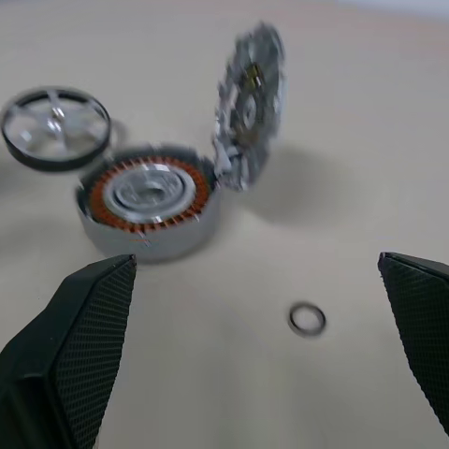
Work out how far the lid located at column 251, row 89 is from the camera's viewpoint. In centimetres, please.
19.6
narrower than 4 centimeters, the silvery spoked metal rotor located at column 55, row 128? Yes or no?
No
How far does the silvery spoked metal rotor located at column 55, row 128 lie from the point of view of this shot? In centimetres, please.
28.0
